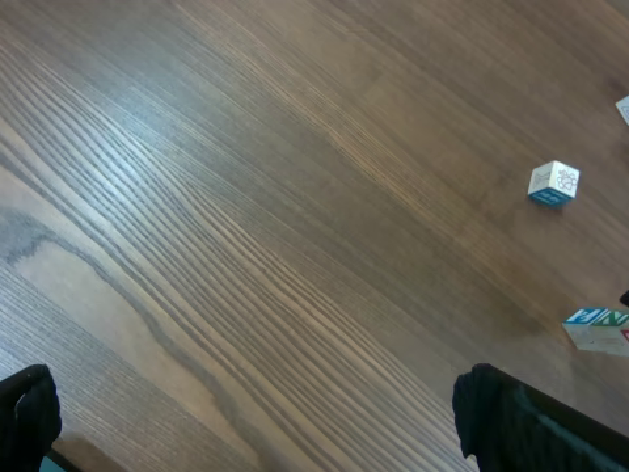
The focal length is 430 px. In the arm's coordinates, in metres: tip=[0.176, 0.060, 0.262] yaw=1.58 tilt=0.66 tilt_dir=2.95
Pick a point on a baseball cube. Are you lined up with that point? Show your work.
Baseball cube: pixel (554, 178)
Where the gripper would land if it went straight down: (211, 334)
Gap right in the picture ≈ 0.330 m
Gap up in the picture ≈ 0.151 m
Picture right, in the arm's axes = (cos(yaw), sin(yaw)) = (cos(1.58), sin(1.58)) = (-0.009, 1.000)
Picture up, in the arm's axes = (-sin(yaw), cos(yaw)) = (-1.000, -0.009)
Move = gap right × picture right + gap up × picture up = 0.330 × (-0.009, 1.000) + 0.151 × (-1.000, -0.009) = (-0.154, 0.329) m
Target = tip + move = (0.176, 0.060) + (-0.154, 0.329) = (0.022, 0.389) m
Distance to move = √((-0.154)² + 0.329²) = 0.363 m
Lined up (within 0.02 m)? 0.363 ≥ 0.02, so no
